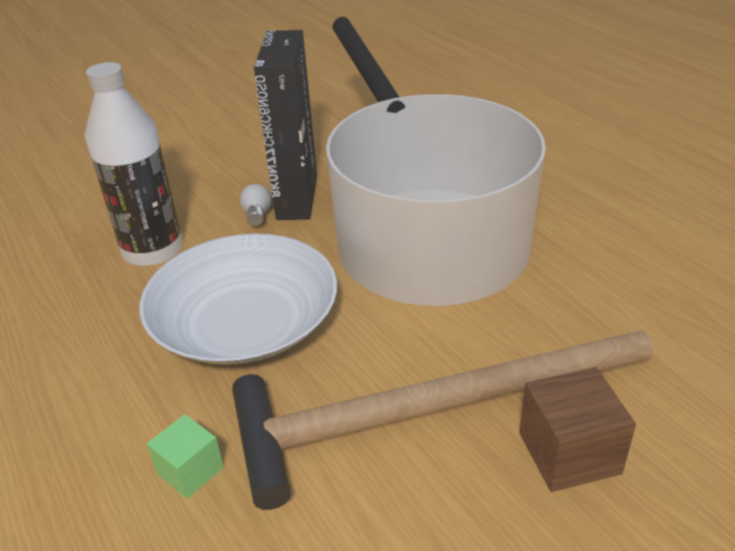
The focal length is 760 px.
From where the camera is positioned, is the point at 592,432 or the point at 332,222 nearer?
the point at 592,432

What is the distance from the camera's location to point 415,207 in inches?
24.81

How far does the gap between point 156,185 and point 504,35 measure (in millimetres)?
687

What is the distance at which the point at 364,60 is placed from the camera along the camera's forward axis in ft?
2.70

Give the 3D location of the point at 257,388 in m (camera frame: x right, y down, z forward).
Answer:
(-0.086, 0.088, 0.594)

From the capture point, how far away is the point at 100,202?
86.1cm

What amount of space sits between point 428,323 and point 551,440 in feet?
0.63

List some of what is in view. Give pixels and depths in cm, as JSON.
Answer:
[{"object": "pot", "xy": [432, 167], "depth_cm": 82.7}, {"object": "box", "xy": [287, 123], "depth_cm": 74.4}, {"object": "bulb", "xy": [255, 203], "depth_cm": 79.9}, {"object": "block", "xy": [186, 455], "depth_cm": 53.3}]

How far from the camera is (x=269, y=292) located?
0.72 m

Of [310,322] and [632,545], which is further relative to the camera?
[310,322]

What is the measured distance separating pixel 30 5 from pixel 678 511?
1.37m

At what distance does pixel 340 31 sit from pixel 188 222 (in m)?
0.28

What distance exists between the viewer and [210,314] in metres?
0.70

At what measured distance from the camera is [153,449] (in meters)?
0.54

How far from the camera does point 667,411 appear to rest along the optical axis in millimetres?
590

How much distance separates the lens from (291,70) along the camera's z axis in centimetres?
70.9

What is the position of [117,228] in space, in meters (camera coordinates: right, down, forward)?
(-0.245, -0.046, 0.745)

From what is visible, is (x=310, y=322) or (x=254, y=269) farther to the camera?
(x=254, y=269)
